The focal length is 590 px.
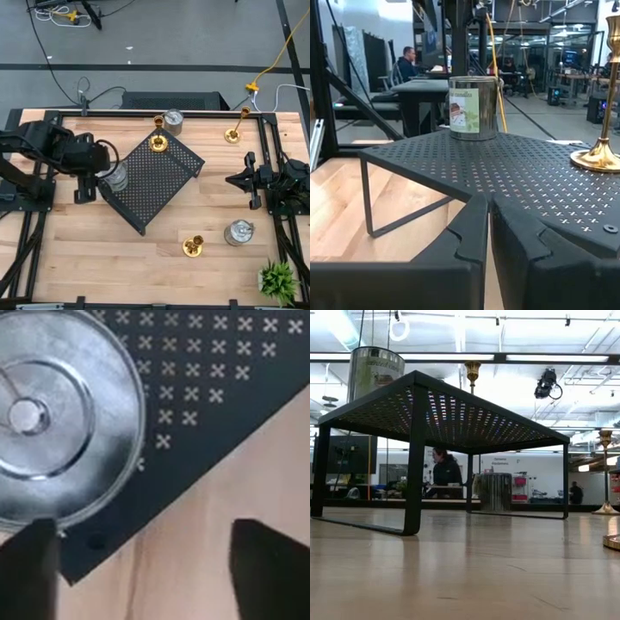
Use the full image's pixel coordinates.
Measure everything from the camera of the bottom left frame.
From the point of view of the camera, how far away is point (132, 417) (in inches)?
7.37

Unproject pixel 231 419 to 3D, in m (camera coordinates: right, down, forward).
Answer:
(0.035, -0.021, 0.275)

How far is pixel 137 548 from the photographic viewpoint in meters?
0.410

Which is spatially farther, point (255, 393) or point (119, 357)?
point (255, 393)

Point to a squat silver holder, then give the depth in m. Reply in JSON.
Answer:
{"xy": [27, 415], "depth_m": 0.180}

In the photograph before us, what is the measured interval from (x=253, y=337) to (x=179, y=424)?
53 mm

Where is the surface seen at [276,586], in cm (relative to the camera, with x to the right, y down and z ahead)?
(1.7, 1.7, 8.7)

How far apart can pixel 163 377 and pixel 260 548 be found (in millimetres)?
190

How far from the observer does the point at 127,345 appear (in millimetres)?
273

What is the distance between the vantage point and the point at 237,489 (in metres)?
0.412

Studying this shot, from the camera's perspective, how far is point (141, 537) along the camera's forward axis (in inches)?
16.12

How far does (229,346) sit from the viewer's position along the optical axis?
0.900ft

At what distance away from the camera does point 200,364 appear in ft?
0.899

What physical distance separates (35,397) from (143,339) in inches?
4.06

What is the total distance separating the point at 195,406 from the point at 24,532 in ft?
0.608

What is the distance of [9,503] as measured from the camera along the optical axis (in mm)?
184

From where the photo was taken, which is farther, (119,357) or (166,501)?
(166,501)
